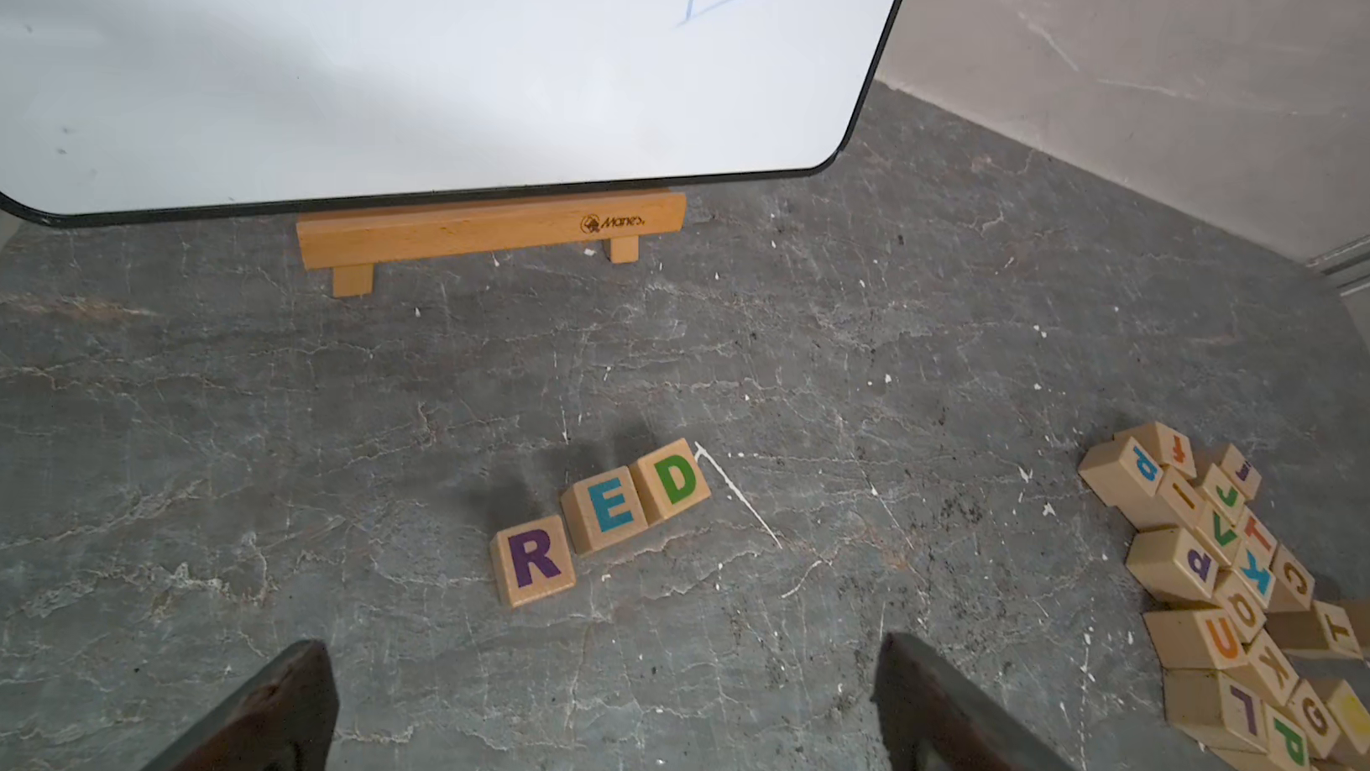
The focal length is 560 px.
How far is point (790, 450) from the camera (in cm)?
33.6
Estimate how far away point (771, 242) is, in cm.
39.7
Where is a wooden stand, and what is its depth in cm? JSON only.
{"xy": [355, 238], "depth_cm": 24.6}
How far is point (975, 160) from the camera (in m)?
0.51
